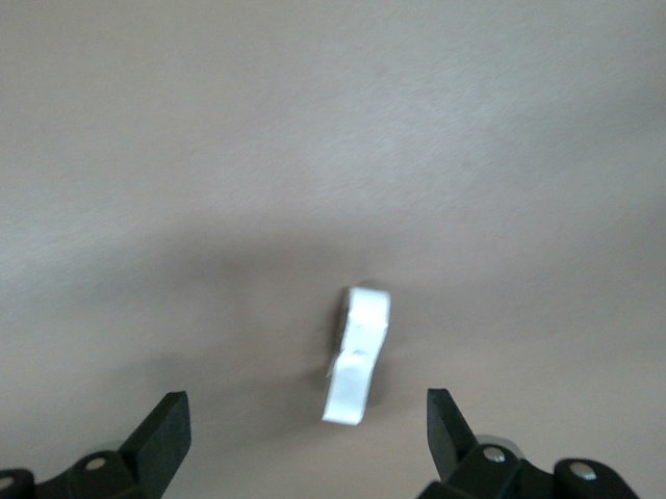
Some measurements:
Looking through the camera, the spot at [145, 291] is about 20.8 cm away.
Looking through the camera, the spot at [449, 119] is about 20.3 cm away.
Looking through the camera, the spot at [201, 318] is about 21.1 cm away.
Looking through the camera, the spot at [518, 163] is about 20.8 cm away.
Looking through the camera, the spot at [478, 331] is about 21.9 cm away.
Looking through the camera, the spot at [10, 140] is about 19.5 cm away.
